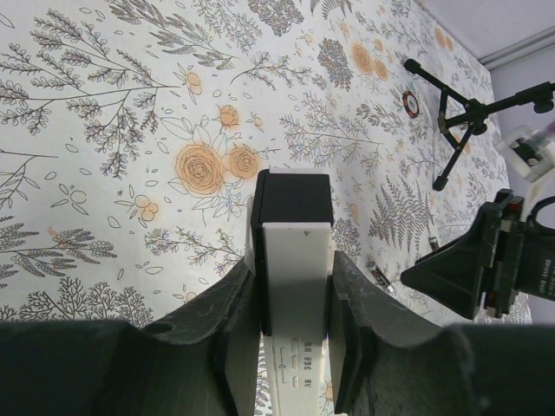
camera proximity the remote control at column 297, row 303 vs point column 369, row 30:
The remote control at column 297, row 303.
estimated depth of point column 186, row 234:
10 inches.
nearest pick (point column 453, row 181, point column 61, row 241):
Point column 61, row 241.
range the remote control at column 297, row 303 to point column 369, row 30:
19 inches.
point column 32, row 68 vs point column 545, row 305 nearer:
Point column 32, row 68.
